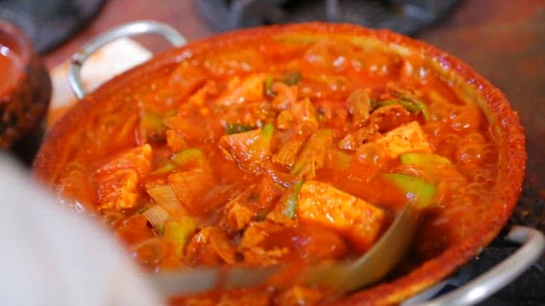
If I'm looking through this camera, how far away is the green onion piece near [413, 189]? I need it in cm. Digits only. 62.6
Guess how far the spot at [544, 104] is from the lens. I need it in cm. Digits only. 79.4
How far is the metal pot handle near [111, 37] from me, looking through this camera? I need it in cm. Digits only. 78.3
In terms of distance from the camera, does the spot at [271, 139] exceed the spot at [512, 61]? no
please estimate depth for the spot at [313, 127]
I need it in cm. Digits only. 68.3
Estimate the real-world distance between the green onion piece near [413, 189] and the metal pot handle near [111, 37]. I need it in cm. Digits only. 27.8
